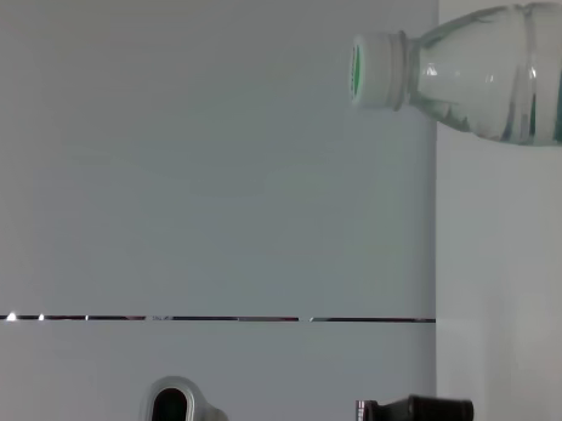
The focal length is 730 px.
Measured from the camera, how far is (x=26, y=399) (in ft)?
2.474

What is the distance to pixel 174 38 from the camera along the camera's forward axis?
0.785 meters

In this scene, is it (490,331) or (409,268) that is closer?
(490,331)

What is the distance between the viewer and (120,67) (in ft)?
2.552

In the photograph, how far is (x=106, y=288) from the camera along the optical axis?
77.1 centimetres

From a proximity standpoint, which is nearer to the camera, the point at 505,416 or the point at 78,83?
the point at 505,416

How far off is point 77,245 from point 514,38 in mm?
571

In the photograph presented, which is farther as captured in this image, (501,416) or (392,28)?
(392,28)

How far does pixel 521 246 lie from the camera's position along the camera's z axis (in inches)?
22.61

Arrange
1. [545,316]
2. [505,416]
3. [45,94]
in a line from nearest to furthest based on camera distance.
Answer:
[545,316], [505,416], [45,94]

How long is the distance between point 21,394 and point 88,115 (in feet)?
0.966

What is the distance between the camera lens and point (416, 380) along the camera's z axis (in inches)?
31.57

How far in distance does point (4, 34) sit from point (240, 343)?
40.8cm

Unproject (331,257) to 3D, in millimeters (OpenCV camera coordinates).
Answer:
(55, 52, 799)

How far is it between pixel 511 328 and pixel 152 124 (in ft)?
1.364

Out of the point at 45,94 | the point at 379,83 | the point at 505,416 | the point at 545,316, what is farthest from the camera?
the point at 45,94

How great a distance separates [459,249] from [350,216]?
5.23 inches

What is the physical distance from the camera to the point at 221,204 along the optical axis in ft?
2.579

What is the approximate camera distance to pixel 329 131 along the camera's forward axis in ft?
2.629

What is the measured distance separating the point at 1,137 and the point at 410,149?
435 mm

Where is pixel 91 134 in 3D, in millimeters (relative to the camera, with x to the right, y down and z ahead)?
(-199, -81, 773)

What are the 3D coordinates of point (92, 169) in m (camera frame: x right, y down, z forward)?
(-0.198, -0.043, 0.772)

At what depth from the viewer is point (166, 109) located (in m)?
0.782
